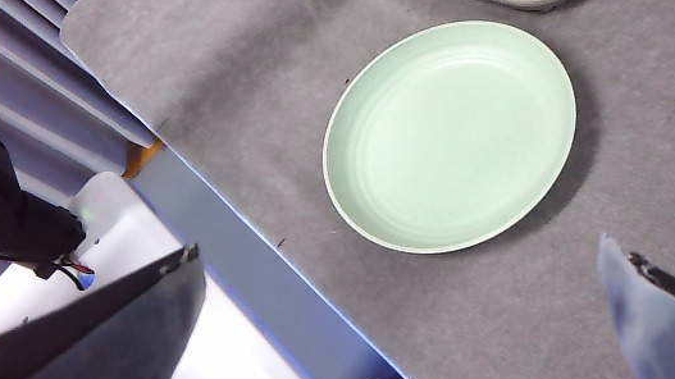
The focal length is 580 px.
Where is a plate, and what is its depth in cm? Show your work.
Position in the image: (450, 137)
Endpoints: (356, 230), (543, 42)
Span in pixels = sqrt((543 - 356)^2 + (230 - 42)^2) = 265 px
Physical span: about 19.7 cm
Depth = focal length * physical span / span in pixels = 580 * 19.7 / 265 = 43.1 cm
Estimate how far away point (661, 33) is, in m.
0.425
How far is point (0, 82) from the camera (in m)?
1.305
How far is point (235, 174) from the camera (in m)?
0.525
